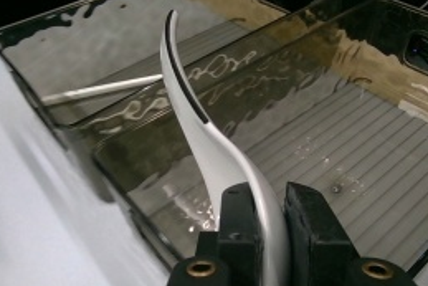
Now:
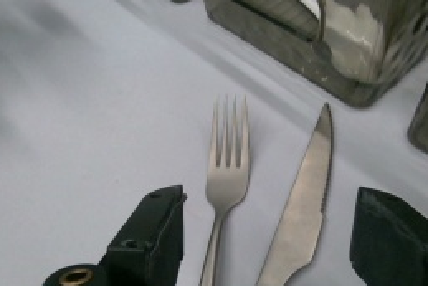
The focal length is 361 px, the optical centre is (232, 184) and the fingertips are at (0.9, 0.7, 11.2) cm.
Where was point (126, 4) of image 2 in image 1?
[52, 195]
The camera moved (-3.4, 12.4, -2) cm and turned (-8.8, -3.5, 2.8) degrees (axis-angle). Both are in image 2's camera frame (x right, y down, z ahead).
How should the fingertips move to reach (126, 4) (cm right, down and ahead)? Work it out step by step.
Same point in image 1: (52, 195)
Lens distortion: small
Corrected for the turn = (52, 195) rotated by (8.8, 3.5, -2.8) degrees = (77, 148)
Shift in y = 148 - 4 = 144 px
Pixels from centre = 148 - 184 = -36 px
Depth = (focal length * move down - pixels from centre * move ahead) / shift = (361 * 12.4 - (-36) * (-2)) / 144 = (4476.4 - 72) / 144 = 4404.4 / 144 = 30.6 cm
Right of the camera: about -9.1 cm
Down from the camera: about -15.5 cm
Offset = (right, down, depth) - fingertips = (-9.1, -15.5, 30.6) - (0.9, 0.7, 11.2) = (-10.0, -16.2, 19.4) cm
Would the fingertips close on that exact spot? no
